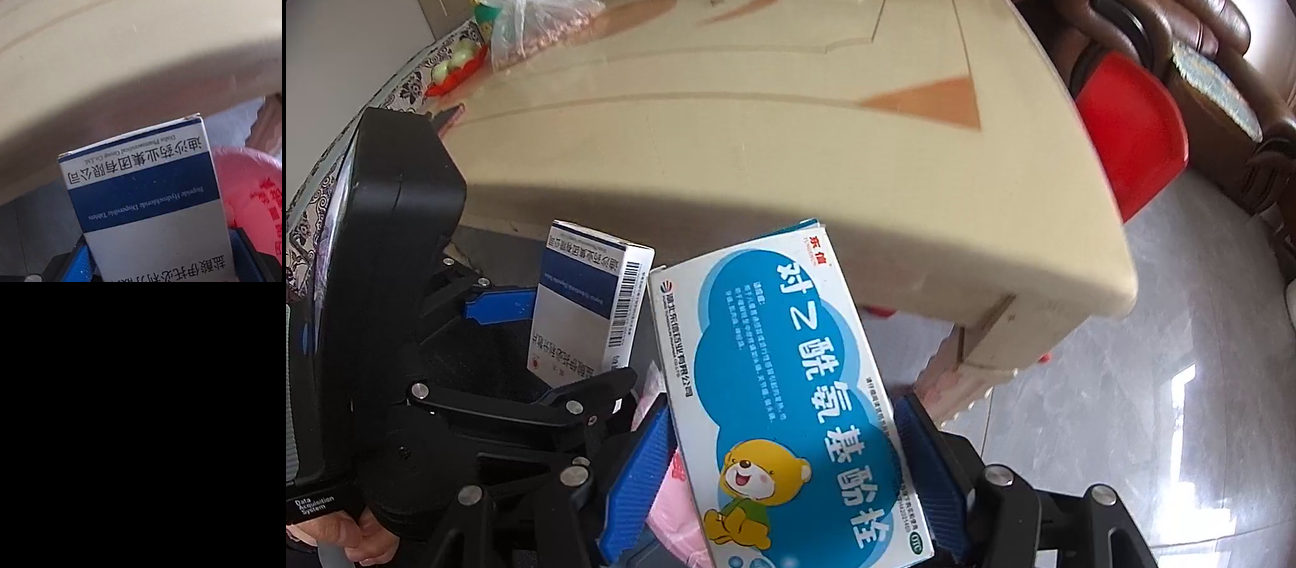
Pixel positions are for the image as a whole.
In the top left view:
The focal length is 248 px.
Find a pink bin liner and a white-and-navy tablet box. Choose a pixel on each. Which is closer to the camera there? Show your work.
Pink bin liner: at (278, 235), depth ~ 38.5 cm
White-and-navy tablet box: at (150, 211), depth ~ 9.7 cm
Comparison: 9.7 < 38.5
Answer: white-and-navy tablet box
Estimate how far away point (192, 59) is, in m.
0.16
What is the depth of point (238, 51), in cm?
16.6
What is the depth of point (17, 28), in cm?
20.3
